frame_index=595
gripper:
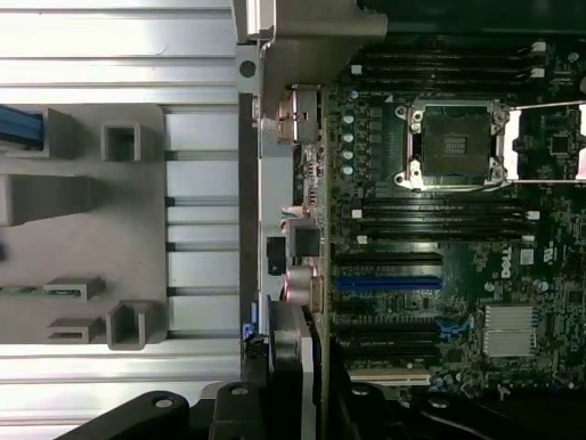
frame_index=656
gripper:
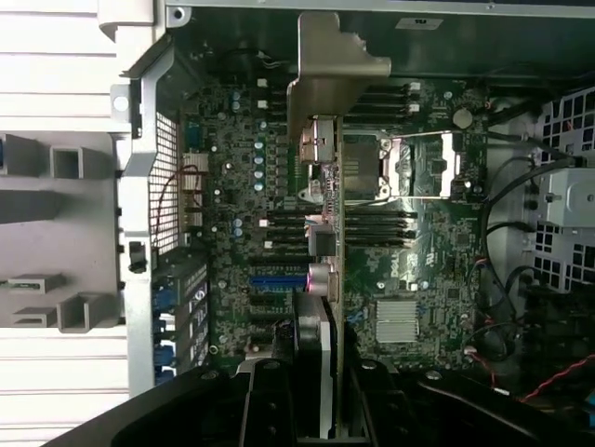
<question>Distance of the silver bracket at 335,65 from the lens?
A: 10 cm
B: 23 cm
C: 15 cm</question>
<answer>A</answer>
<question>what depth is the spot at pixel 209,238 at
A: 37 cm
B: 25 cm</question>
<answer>A</answer>
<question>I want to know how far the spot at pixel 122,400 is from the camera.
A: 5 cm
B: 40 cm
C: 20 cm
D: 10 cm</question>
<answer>B</answer>
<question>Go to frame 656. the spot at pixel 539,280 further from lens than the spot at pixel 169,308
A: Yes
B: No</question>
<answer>A</answer>
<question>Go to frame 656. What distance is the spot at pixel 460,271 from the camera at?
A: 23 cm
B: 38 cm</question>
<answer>B</answer>
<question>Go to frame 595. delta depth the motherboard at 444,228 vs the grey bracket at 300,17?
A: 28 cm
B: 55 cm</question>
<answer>A</answer>
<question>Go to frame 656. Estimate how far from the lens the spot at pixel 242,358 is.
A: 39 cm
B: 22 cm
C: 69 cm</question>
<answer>A</answer>
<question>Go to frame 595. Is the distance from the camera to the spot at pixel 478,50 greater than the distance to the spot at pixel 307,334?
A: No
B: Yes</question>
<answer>B</answer>
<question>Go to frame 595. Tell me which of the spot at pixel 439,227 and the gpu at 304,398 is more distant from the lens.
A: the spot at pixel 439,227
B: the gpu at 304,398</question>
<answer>A</answer>
